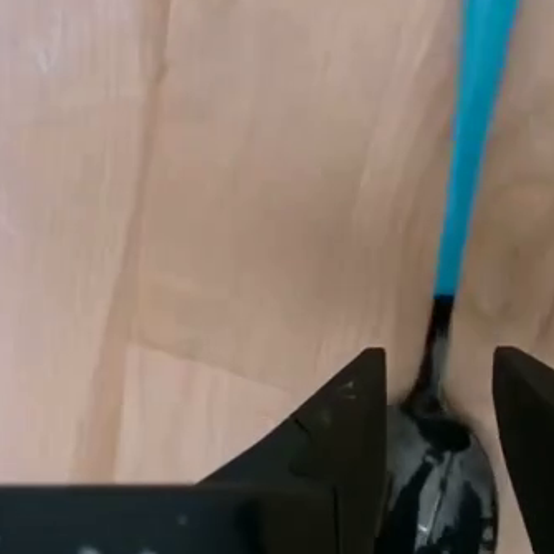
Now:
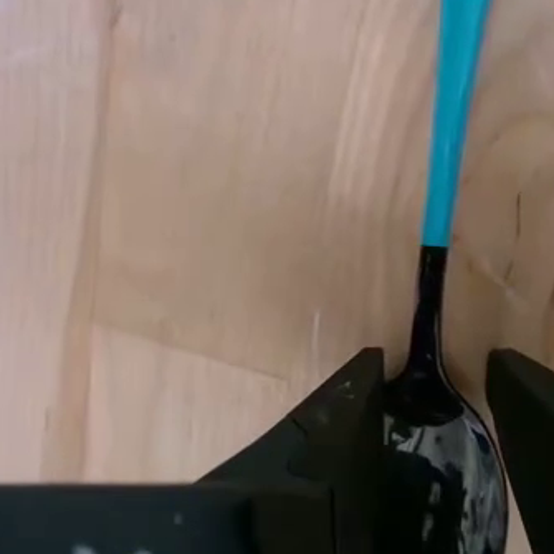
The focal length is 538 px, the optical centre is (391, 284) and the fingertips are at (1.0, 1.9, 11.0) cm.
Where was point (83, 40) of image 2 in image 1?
[130, 91]
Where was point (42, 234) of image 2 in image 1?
[85, 258]
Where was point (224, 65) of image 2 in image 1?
[259, 118]
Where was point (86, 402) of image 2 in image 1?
[118, 414]
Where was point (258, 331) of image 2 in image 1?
[281, 353]
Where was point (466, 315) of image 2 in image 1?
[468, 351]
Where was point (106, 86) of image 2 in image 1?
[150, 131]
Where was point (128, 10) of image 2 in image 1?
[173, 69]
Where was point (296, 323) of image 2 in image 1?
[315, 348]
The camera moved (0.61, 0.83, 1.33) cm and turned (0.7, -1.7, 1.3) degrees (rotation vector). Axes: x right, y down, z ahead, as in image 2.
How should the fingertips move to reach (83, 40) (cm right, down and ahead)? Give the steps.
Same point in image 1: (130, 91)
Lens distortion: small
With the camera's turn undone = (130, 91) rotated by (-0.7, 1.7, -1.3) degrees = (146, 107)
Shift in y = 107 - 40 = 67 px
Pixels from centre = 107 - 284 = -177 px
Depth = (focal length * move down - pixels from centre * move ahead) / shift = (538 * 0.83 - (-177) * 1.33) / 67 = (446.54 - (-235.41)) / 67 = 681.95 / 67 = 10.2 cm
Right of the camera = (x - centre x) * depth / focal length = (83 - 391) * 10.2 / 538 = -5.8 cm
Down from the camera = (y - centre y) * depth / focal length = (40 - 284) * 10.2 / 538 = -4.6 cm
From the fingertips = (right, down, depth) - fingertips = (-5.8, -4.6, 10.2) - (1.0, 1.9, 11.0) = (-6.8, -6.5, -0.8) cm
Would the fingertips close on that exact spot? no
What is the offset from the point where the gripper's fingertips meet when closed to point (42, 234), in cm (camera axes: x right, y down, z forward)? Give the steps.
Same point in image 1: (85, 258)
Lens distortion: small
With the camera's turn undone = (85, 258) rotated by (-0.7, 1.7, -1.3) degrees = (105, 272)
Shift in x = 105 - 42 = 63 px
Pixels from centre = 105 - 391 = -286 px
Depth = (focal length * move right - pixels from centre * move ahead) / shift = (538 * 0.61 - (-286) * 1.33) / 63 = (328.18 - (-380.38)) / 63 = 708.56 / 63 = 11.2 cm
Right of the camera = (x - centre x) * depth / focal length = (42 - 391) * 11.2 / 538 = -7.3 cm
Down from the camera = (y - centre y) * depth / focal length = (234 - 284) * 11.2 / 538 = -1.0 cm
From the fingertips = (right, down, depth) - fingertips = (-7.3, -1.0, 11.2) - (1.0, 1.9, 11.0) = (-8.3, -2.9, 0.2) cm
Would the fingertips close on that exact spot? no
